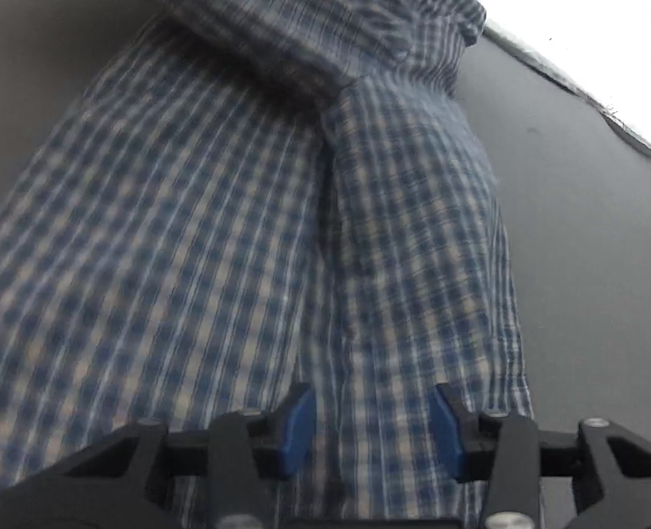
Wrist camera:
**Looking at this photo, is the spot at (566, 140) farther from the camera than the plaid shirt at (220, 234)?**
yes

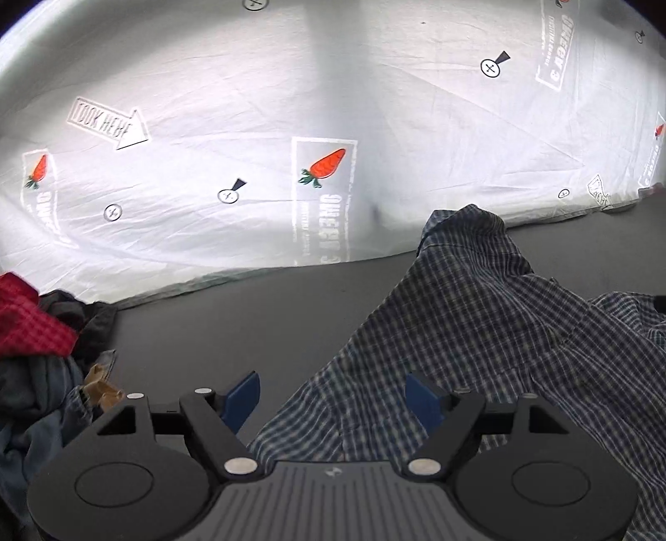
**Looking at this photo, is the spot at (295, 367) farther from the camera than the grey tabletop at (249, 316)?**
no

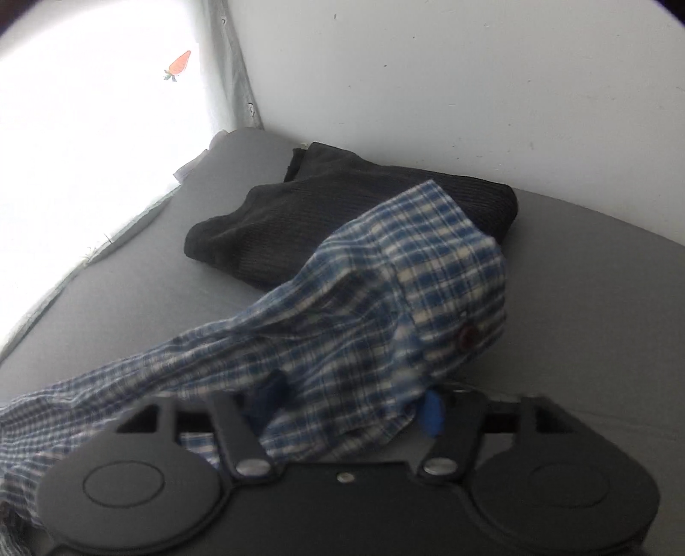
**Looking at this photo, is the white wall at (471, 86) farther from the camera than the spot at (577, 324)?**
yes

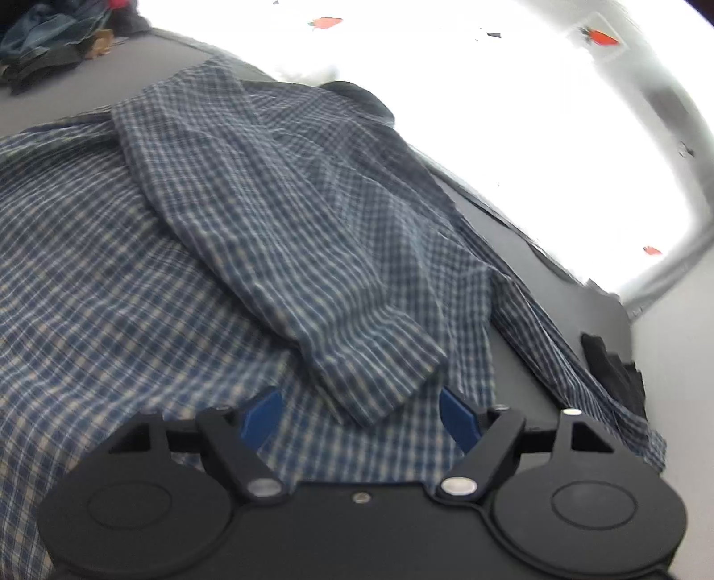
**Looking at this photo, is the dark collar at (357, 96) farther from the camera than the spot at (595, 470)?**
yes

